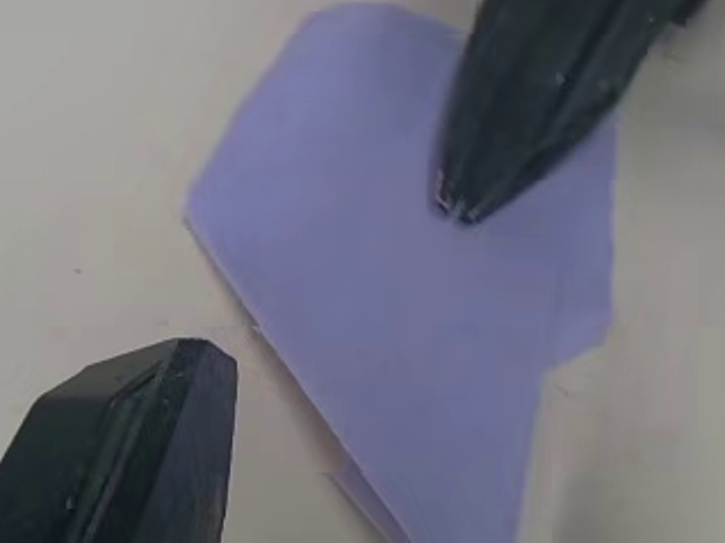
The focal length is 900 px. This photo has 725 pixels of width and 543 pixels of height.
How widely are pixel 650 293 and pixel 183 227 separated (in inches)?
3.53

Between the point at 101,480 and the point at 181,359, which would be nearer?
the point at 101,480

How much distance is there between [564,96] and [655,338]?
0.158 feet

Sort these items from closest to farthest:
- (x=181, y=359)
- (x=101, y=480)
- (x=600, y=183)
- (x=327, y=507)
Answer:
(x=101, y=480) → (x=181, y=359) → (x=327, y=507) → (x=600, y=183)

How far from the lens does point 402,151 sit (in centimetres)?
18.6

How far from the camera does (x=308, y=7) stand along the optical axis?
21.4cm

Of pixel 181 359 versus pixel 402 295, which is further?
pixel 402 295

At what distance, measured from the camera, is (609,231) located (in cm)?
17.6

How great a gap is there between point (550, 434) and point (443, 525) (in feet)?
0.082

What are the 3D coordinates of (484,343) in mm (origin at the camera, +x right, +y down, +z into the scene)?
(22, 13, 160)

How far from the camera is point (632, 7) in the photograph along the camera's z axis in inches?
6.73

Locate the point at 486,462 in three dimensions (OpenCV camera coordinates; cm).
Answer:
(2.0, 3.1, 14.6)

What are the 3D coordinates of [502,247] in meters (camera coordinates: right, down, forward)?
(0.027, -0.005, 0.172)

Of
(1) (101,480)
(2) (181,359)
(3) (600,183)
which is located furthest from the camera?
(3) (600,183)

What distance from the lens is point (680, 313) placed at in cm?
16.7

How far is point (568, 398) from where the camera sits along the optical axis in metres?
0.154

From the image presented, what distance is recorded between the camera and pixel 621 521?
0.463 ft

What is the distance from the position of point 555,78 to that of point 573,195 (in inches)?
0.98

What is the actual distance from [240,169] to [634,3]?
0.084 meters

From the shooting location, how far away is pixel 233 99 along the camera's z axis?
19.5 centimetres

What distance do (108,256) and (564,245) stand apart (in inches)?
3.40

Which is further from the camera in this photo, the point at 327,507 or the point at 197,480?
the point at 327,507

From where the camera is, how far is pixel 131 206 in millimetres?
178
